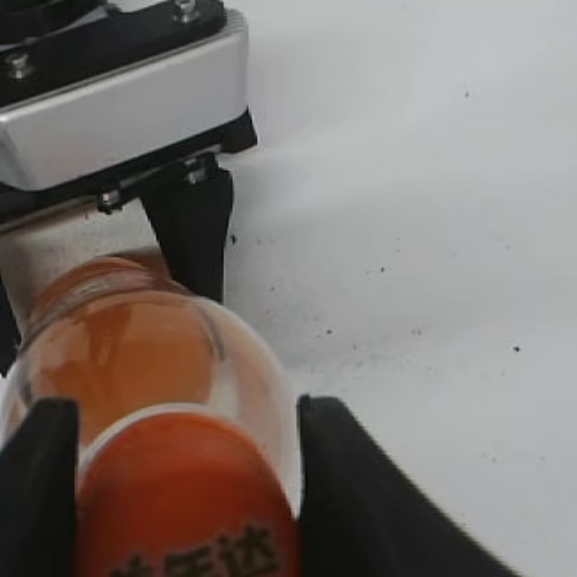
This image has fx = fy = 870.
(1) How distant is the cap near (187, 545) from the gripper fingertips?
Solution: 0.6 inches.
